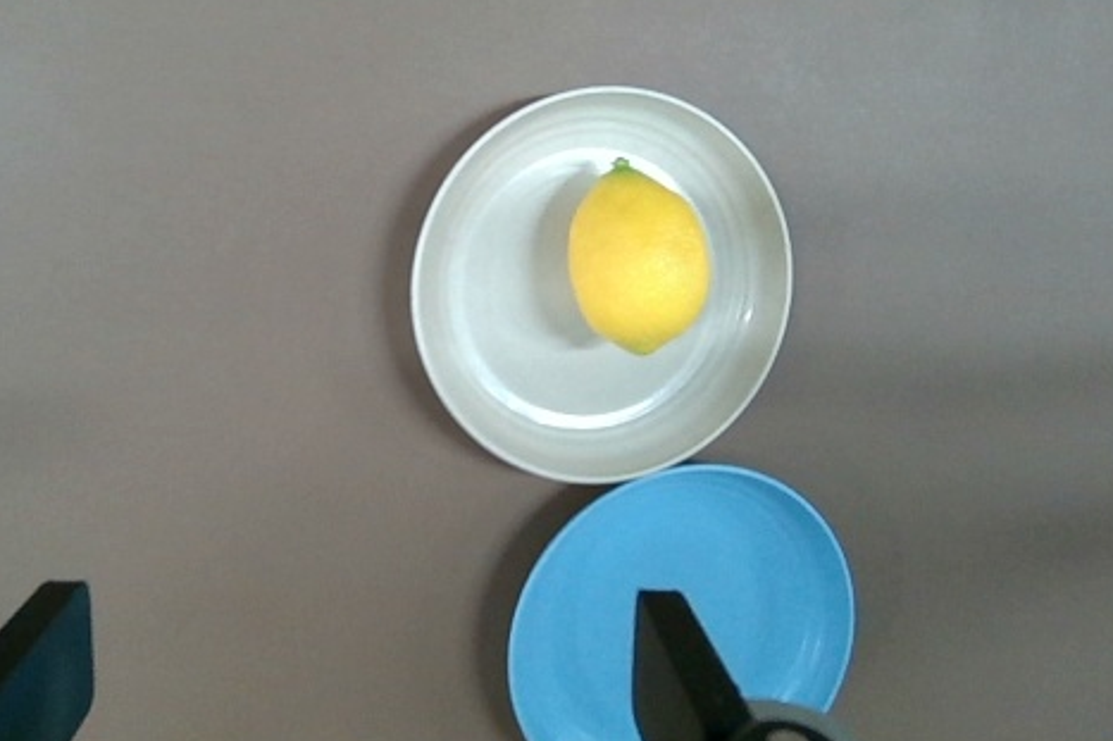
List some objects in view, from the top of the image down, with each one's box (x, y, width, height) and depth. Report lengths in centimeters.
white plate: [412, 88, 379, 396], 46.7 cm
yellow lemon: [567, 160, 146, 195], 42.0 cm

